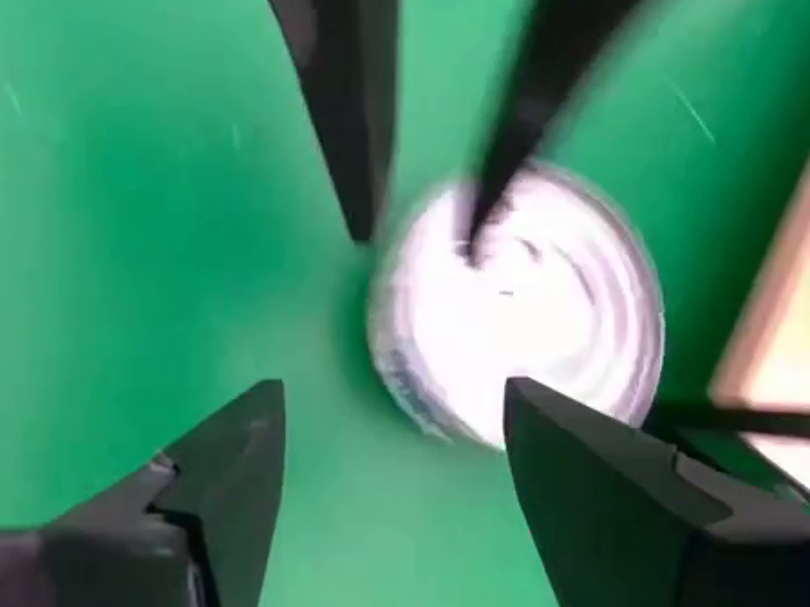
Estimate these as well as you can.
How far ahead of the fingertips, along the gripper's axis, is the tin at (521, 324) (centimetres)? 5.7 centimetres
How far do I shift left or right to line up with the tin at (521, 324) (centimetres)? 4.0 centimetres right
